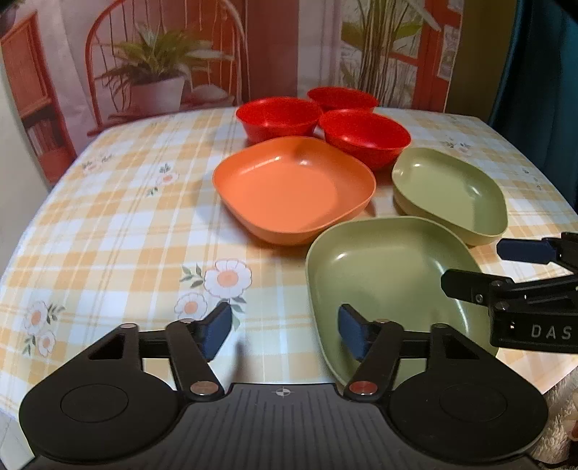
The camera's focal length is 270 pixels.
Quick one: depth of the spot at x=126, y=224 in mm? 267 millimetres
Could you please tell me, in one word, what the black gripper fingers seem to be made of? Plastic
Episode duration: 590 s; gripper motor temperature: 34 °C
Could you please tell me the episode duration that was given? 590 s
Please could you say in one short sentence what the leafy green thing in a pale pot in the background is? It is a potted plant.
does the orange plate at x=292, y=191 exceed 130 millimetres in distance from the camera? yes
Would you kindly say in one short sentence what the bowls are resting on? The bowls are resting on a table covered with a floral cloth.
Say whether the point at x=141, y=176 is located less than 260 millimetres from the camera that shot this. no
